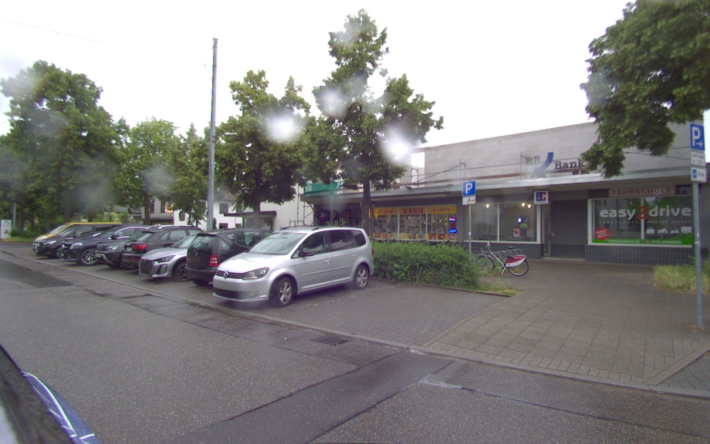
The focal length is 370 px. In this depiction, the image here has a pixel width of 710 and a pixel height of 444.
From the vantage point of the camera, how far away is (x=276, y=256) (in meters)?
7.68

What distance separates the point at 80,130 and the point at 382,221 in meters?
21.9

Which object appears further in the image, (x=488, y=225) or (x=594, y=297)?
(x=488, y=225)

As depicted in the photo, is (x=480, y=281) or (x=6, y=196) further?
(x=6, y=196)

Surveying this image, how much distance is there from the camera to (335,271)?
8780 millimetres

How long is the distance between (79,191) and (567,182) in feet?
110

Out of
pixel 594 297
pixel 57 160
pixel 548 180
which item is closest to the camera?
pixel 594 297

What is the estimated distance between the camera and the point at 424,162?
72.8ft

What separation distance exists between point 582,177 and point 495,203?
14.9 ft

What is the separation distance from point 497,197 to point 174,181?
24598 millimetres

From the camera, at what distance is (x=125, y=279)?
11847 millimetres

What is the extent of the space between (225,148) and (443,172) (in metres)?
12.3

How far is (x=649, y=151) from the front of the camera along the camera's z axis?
15.5 meters

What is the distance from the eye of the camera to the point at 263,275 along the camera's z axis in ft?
24.1

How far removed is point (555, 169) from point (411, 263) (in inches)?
426

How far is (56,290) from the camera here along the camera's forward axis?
375 inches

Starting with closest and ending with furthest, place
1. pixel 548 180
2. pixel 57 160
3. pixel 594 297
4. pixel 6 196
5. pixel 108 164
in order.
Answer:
pixel 594 297, pixel 548 180, pixel 57 160, pixel 108 164, pixel 6 196

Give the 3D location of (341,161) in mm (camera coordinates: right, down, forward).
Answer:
(-421, -2951, 18846)

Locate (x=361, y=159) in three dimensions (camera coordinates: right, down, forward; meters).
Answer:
(0.57, -2.74, 16.94)

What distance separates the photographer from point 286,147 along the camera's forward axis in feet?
69.7

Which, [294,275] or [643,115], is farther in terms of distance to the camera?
[643,115]

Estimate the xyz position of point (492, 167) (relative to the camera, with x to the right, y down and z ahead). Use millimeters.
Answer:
(7589, -2757, 19596)

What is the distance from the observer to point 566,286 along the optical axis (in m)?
9.90
